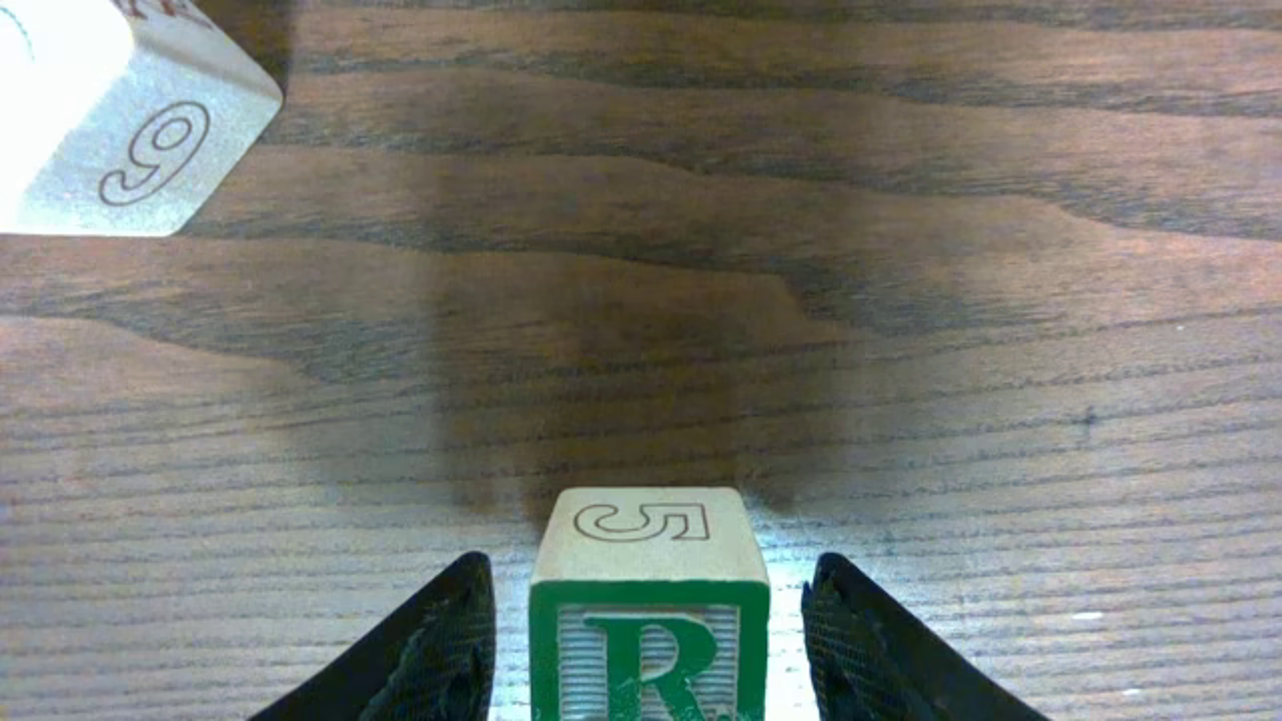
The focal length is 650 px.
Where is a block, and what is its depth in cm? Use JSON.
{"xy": [652, 583], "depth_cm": 7.6}
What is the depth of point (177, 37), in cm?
7.7
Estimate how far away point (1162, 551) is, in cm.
11.0
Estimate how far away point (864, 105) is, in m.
0.097
